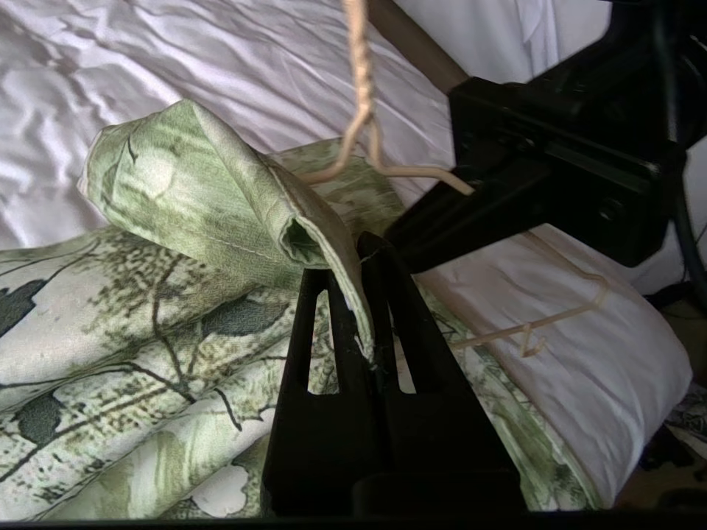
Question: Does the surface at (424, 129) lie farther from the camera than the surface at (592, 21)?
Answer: No.

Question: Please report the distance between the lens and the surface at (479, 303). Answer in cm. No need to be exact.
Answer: 50

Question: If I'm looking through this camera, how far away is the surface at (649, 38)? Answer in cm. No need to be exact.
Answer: 21

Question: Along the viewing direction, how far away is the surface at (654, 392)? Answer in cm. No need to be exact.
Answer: 54

